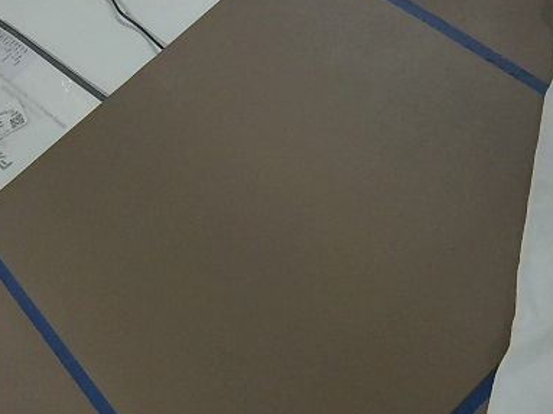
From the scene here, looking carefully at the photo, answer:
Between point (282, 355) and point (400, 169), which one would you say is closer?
point (282, 355)

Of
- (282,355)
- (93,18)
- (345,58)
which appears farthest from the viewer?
(93,18)

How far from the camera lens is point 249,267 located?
0.504 meters

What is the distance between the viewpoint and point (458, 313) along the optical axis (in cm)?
45.6

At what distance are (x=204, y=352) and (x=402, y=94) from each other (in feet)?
0.840

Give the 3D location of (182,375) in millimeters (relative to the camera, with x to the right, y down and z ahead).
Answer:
(-67, 121, 475)

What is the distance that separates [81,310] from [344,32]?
0.319m

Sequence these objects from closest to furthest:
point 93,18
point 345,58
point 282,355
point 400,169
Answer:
1. point 282,355
2. point 400,169
3. point 345,58
4. point 93,18

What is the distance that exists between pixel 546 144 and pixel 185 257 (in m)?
0.281

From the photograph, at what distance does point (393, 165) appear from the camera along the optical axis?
51.8 centimetres

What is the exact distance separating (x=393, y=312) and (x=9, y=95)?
0.542 m

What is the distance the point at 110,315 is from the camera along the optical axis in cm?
50.9

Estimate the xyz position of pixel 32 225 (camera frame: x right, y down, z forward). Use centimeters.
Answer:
(-20.6, 1.6, 56.2)

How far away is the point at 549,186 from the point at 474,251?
0.237 ft

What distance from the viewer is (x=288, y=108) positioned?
0.563 metres

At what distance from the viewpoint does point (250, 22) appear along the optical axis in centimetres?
61.4

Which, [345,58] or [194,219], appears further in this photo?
[345,58]

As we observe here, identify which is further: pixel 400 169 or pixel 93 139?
pixel 93 139

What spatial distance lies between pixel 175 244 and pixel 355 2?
266 mm

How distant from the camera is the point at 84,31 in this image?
0.808m

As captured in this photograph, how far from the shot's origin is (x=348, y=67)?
569 millimetres

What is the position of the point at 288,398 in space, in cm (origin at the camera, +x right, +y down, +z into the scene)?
(0.8, 13.1, 45.2)

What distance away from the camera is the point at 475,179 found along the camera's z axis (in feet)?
1.635
